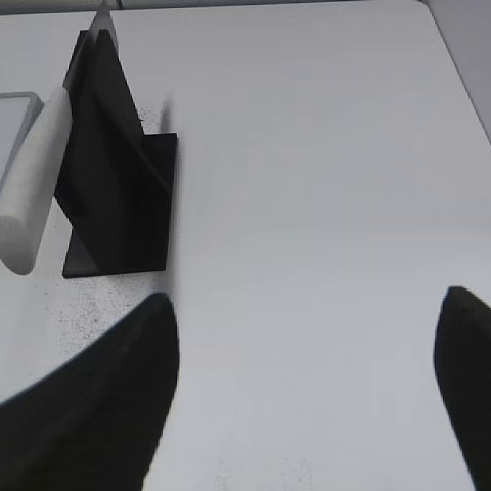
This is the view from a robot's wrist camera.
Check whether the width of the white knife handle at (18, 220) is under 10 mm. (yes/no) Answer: no
